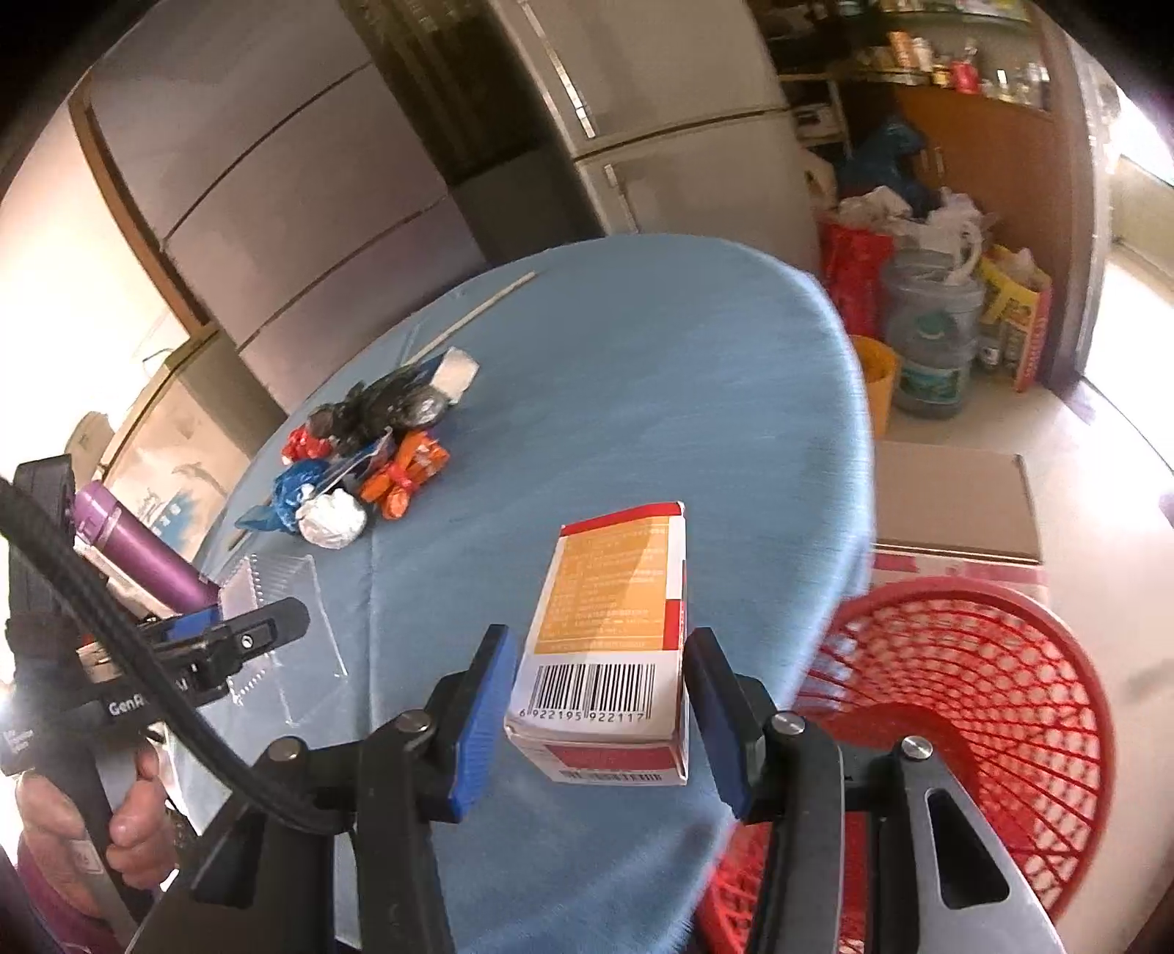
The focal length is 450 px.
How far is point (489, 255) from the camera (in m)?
0.770
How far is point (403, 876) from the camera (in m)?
0.043
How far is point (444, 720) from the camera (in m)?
0.081
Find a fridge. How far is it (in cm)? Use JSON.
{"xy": [687, 164], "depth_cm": 69.2}
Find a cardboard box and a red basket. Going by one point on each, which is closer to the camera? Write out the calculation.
Cardboard box: at (596, 710), depth ≈ 10.5 cm
Red basket: at (963, 664), depth ≈ 20.2 cm
Compare the depths: 10.5 < 20.2
Closer to the camera: cardboard box
